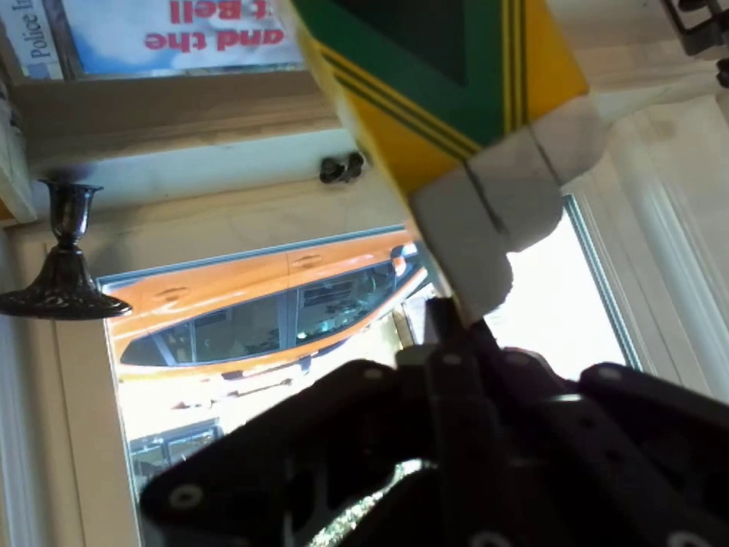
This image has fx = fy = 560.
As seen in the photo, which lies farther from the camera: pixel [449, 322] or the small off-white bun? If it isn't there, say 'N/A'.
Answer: N/A
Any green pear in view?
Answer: No.
